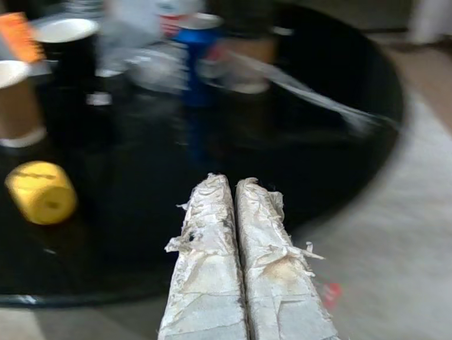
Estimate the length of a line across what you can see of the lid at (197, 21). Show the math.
True size: about 5.5 cm
Endpoints: (181, 21), (222, 21)
Size in the image = 222 - 181 = 41 px
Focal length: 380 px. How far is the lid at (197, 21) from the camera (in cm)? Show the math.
Distance from the camera = focal length * true size / size in the image = 380 * 5.5 / 41 = 51.0 cm
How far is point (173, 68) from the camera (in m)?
0.589
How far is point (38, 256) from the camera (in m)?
0.386
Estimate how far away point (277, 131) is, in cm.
51.8
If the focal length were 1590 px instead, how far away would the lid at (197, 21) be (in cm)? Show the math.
Distance from the camera = focal length * true size / size in the image = 1590 * 5.5 / 41 = 213.3 cm
